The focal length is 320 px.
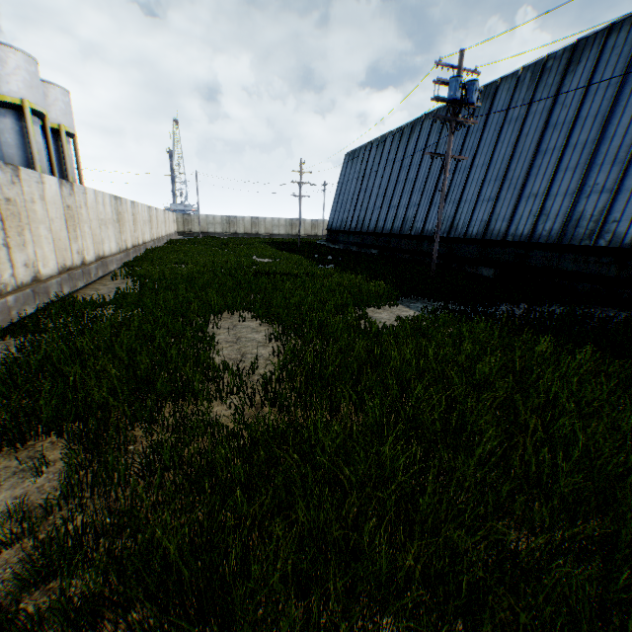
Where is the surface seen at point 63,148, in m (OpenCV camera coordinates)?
(-20.83, -13.82, 26.09)

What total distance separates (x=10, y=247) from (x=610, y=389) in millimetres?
12559

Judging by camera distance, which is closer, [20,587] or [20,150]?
[20,587]

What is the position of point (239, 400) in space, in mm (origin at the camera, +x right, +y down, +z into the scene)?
(-1067, 1177, 4406)

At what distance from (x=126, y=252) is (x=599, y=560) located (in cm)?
2134

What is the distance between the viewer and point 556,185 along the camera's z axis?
15.1 meters

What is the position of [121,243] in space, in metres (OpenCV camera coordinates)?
(-10.74, -4.02, 17.48)

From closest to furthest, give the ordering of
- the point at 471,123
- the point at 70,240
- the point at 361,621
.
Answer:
the point at 361,621 < the point at 70,240 < the point at 471,123

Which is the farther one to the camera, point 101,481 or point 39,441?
point 39,441

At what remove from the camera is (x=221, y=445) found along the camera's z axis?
332cm

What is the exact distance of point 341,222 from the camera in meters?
38.1

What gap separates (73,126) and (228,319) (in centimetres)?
3030

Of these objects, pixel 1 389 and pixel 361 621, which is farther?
pixel 1 389

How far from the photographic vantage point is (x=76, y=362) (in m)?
5.28

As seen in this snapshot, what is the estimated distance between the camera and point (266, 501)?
8.17 feet

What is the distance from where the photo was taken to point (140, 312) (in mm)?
7715

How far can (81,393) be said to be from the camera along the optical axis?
13.8 ft

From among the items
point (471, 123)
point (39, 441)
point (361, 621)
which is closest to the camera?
point (361, 621)

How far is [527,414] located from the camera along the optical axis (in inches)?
159

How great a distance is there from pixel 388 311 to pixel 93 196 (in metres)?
13.1

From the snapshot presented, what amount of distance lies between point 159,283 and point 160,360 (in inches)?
298

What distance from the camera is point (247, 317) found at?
358 inches

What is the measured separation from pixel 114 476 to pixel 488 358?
599cm
